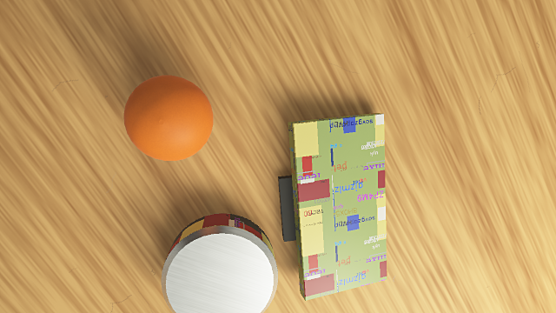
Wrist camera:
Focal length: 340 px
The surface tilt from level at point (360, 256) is 10 degrees.
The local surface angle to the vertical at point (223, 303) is 90 degrees.
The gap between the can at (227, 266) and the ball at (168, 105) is 5.2 centimeters.
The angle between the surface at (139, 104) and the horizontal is 37 degrees.
